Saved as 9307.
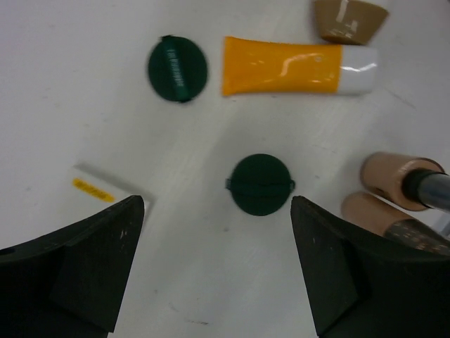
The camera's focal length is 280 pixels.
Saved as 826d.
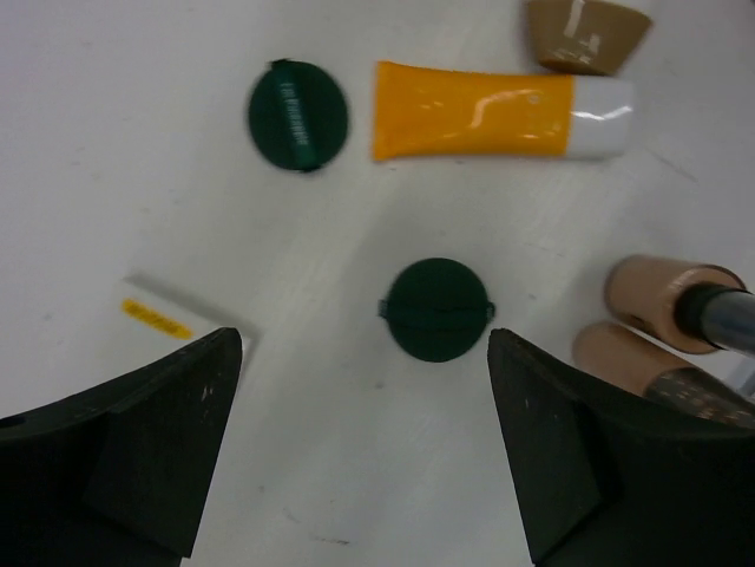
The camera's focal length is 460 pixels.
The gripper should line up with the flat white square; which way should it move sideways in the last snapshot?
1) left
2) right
1)
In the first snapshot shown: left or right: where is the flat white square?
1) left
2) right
1)
